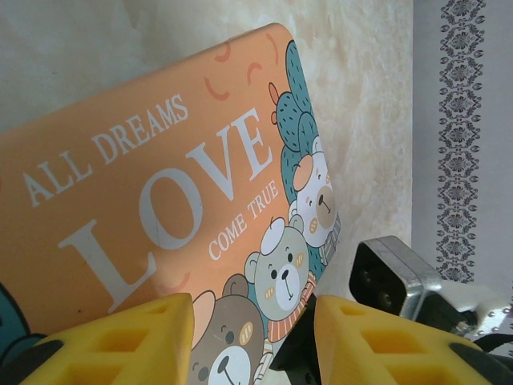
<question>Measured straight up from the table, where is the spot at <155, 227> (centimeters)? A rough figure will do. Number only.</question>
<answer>7</answer>
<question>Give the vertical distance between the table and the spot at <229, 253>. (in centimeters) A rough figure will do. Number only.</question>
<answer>7</answer>
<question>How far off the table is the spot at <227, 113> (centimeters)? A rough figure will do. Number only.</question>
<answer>7</answer>
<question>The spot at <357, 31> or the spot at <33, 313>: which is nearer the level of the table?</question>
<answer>spot at <357, 31></answer>
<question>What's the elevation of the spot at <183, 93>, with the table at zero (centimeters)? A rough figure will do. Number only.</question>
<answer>7</answer>
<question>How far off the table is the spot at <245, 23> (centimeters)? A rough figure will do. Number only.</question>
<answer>0</answer>
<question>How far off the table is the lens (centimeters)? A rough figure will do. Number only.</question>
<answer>15</answer>
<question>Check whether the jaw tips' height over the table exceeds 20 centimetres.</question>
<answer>no</answer>
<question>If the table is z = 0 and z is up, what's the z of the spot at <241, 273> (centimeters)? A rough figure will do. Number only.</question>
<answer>7</answer>
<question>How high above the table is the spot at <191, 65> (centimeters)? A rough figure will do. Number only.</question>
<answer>7</answer>
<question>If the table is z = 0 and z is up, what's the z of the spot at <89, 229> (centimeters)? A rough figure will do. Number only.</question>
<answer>7</answer>
